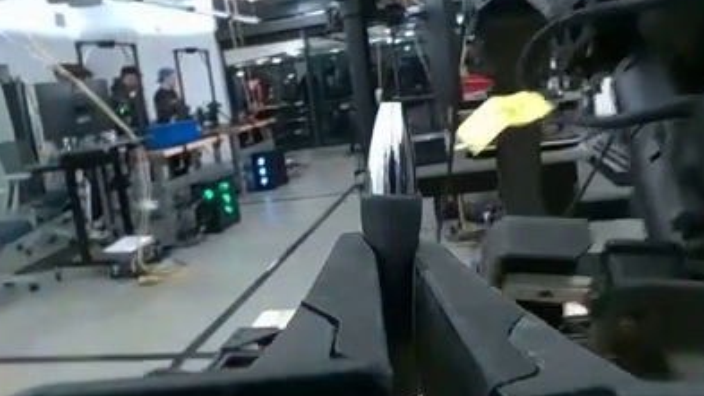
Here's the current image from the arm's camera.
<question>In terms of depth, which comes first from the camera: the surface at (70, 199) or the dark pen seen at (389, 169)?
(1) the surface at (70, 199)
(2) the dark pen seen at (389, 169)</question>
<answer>2</answer>
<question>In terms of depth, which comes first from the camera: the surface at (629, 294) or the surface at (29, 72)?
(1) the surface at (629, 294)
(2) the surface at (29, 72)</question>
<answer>1</answer>
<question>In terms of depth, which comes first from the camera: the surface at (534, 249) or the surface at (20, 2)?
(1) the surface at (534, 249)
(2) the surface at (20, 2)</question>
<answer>1</answer>
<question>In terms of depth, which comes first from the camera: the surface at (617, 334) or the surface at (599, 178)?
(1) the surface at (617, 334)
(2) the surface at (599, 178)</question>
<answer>1</answer>
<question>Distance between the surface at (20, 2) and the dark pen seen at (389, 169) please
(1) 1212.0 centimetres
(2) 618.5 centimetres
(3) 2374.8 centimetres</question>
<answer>2</answer>
